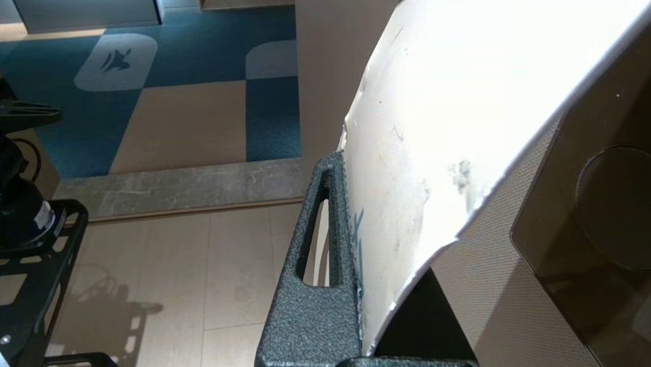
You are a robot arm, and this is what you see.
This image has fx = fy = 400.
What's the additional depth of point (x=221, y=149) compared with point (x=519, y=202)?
approximately 4.7 feet

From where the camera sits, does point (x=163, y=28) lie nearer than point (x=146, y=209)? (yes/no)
no

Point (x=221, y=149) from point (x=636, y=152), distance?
approximately 5.2 feet

